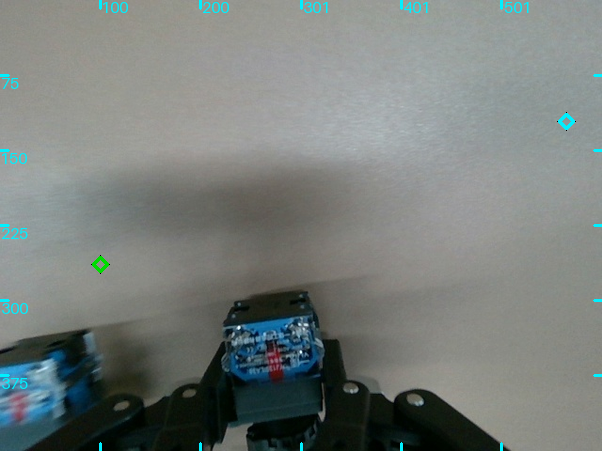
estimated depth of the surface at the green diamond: 0.159 metres.
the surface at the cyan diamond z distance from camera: 0.150 metres.
